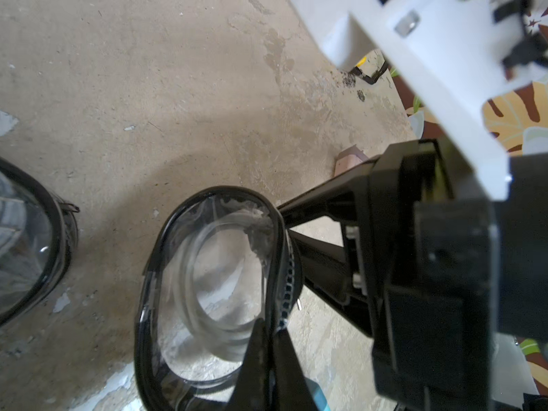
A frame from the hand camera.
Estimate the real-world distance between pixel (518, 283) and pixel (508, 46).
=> That's roughly 2.4in.
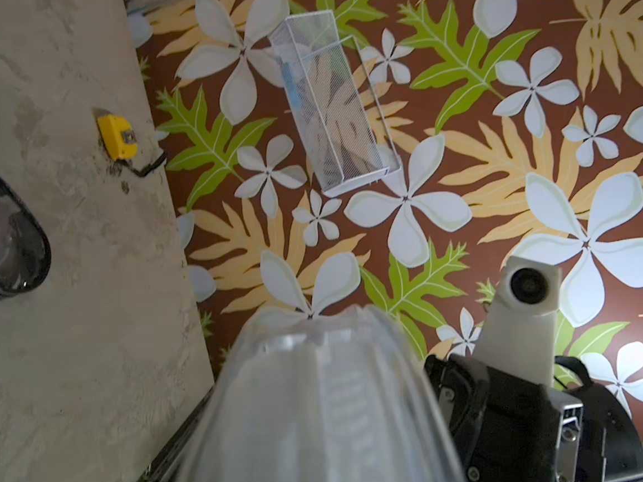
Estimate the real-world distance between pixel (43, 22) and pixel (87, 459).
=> That's roughly 18.5in.
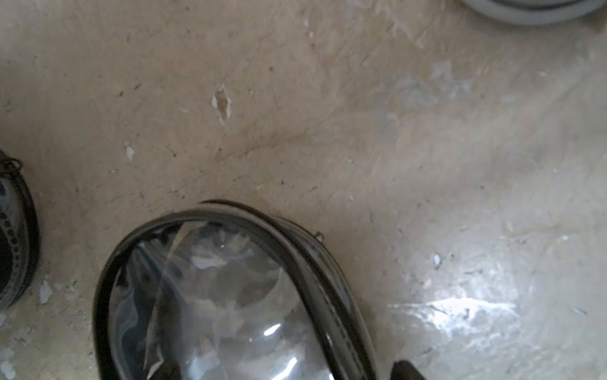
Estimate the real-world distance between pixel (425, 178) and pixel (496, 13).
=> That's roughly 1.9in.
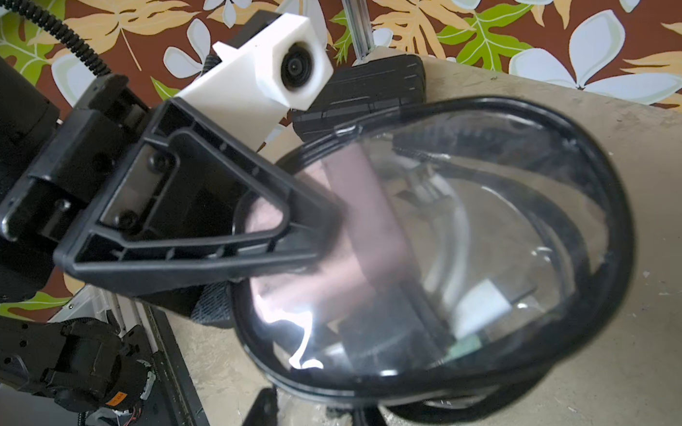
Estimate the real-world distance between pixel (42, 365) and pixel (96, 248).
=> That's roughly 14.8in.
